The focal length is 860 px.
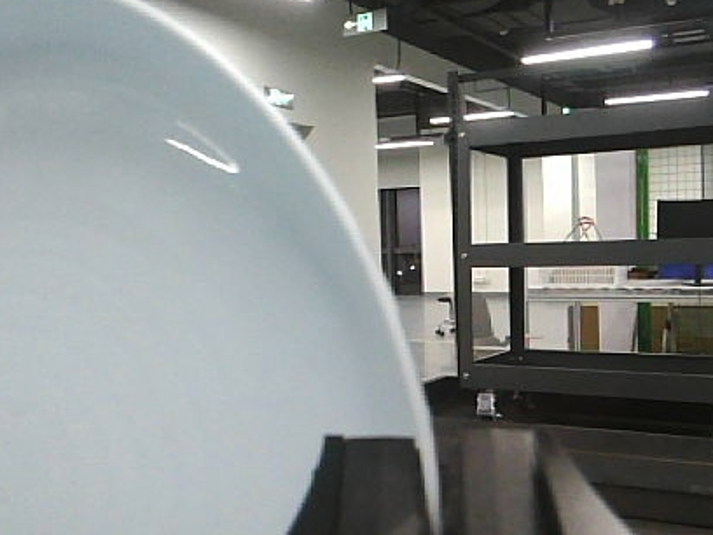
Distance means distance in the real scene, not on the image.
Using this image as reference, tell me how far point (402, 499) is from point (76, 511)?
0.285ft

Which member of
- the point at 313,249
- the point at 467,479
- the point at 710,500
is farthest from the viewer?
the point at 710,500

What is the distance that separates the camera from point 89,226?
0.165 meters

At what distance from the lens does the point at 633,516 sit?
3.626 ft

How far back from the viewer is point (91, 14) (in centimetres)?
14.7

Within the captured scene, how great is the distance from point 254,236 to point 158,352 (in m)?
0.028

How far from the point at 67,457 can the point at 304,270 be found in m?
0.058

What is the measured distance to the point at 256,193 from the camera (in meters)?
0.148

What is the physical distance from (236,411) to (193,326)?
0.017m

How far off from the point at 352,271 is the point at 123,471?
0.060m

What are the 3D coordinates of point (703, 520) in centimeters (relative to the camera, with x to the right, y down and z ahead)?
(43.1, 31.5, 105.3)

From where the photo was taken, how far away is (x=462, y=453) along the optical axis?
4.00 inches

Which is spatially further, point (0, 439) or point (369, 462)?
point (0, 439)

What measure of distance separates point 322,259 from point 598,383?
160.3cm

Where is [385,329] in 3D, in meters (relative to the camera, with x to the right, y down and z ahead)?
(0.004, 0.009, 0.130)

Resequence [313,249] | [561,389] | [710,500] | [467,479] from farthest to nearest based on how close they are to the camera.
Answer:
1. [561,389]
2. [710,500]
3. [313,249]
4. [467,479]

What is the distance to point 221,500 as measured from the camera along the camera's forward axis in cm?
15.1

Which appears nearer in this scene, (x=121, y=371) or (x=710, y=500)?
(x=121, y=371)

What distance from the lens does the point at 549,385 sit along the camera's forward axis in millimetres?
1751

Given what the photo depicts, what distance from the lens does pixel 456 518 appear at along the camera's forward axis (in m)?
0.093

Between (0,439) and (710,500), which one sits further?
(710,500)

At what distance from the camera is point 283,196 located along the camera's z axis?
0.463 feet

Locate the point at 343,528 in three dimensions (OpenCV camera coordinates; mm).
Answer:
(-1, 27, 92)
